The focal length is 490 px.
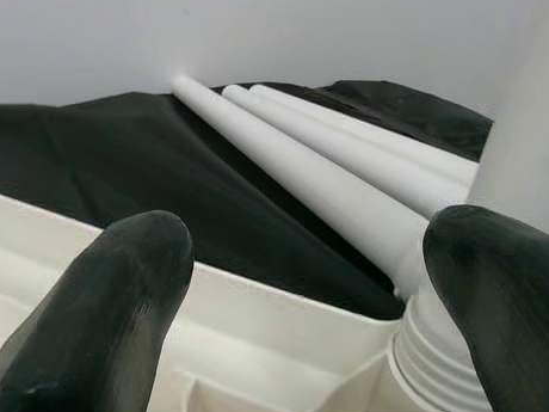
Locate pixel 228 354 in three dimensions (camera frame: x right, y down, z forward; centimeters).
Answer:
(-1.8, 5.8, 18.9)

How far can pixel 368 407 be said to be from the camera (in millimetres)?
174

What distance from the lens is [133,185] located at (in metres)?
0.31

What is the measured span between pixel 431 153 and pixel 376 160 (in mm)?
42

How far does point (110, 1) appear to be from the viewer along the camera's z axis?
1.452 ft

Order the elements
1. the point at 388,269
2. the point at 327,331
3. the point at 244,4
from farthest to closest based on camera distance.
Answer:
the point at 244,4, the point at 388,269, the point at 327,331

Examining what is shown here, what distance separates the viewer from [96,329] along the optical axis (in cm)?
6.1

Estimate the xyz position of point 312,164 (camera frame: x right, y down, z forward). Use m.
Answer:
(0.025, -0.027, 0.316)

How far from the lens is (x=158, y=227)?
3.62 inches

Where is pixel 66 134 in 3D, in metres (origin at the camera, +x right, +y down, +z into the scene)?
(-0.158, -0.054, 0.364)

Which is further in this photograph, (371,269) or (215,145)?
(215,145)

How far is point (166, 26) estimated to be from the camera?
480 millimetres

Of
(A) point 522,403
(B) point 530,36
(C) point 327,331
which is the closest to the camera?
(A) point 522,403

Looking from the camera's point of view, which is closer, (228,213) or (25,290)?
(25,290)

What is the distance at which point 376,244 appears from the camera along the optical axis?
0.842ft

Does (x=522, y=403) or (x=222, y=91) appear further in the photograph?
(x=222, y=91)

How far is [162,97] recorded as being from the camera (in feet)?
1.55

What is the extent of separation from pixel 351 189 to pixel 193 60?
0.30 metres

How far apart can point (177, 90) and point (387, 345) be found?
36.6cm

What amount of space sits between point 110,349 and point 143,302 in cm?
1.2

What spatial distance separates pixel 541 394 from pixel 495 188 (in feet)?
0.27

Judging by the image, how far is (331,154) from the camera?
36.7 cm
